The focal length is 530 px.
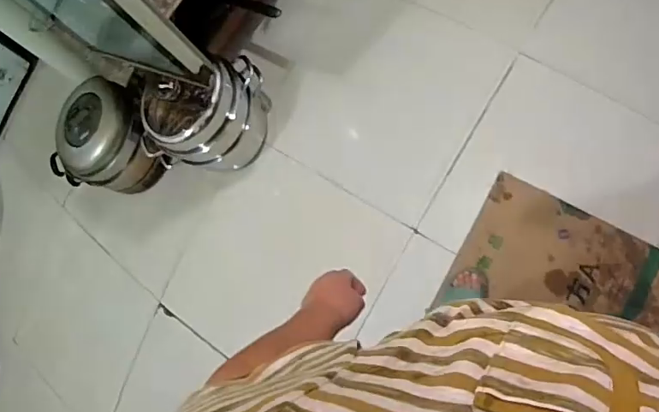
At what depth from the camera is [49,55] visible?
54.02 inches

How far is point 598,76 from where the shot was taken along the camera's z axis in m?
1.324

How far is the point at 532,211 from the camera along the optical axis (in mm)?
1287

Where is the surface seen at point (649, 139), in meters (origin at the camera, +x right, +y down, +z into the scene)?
(0.858, -0.183, 1.238)

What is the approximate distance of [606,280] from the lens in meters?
1.204

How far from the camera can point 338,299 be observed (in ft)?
2.053

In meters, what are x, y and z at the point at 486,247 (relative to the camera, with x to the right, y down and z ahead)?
(0.400, 0.108, 1.308)

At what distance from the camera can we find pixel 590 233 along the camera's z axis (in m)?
1.229

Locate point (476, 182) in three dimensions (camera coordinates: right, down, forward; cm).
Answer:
(39.2, -6.3, 137.5)

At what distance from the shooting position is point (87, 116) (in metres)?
1.426

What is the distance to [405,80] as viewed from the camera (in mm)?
1519

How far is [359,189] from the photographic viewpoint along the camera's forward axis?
4.882 ft
